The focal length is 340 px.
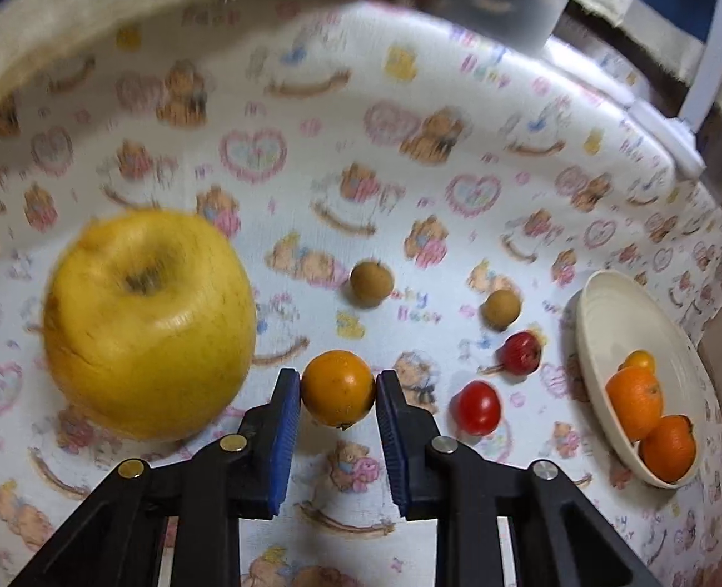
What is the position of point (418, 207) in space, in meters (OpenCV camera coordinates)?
(0.036, -0.053, 0.205)

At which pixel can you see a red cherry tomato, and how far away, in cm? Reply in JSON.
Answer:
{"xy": [478, 408], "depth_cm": 15.2}

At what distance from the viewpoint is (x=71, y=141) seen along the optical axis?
130 mm

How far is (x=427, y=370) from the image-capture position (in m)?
0.179

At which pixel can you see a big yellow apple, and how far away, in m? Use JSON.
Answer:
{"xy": [150, 323], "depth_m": 0.085}

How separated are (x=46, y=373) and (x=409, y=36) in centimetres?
24.5

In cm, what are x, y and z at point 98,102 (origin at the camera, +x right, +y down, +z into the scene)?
(-13.9, -10.4, 12.1)

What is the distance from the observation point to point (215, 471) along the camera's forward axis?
66mm

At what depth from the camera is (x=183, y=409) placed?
9.4 cm

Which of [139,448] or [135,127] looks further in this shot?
[135,127]

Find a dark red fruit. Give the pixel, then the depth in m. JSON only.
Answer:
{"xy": [521, 352], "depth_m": 0.178}

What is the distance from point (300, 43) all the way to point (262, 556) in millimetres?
220

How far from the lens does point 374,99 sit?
0.485ft

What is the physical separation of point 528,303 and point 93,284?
25.7 cm

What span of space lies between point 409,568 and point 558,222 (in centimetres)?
23.9

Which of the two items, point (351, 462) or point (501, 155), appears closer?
point (351, 462)

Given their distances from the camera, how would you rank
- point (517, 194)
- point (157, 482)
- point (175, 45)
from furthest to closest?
point (517, 194), point (175, 45), point (157, 482)

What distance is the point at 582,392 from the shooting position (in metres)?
0.194

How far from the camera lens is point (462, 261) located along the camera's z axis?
23.0 cm

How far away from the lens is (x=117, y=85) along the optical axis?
0.117 m

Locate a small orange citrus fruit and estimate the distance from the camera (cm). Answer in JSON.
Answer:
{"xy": [337, 388], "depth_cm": 11.4}
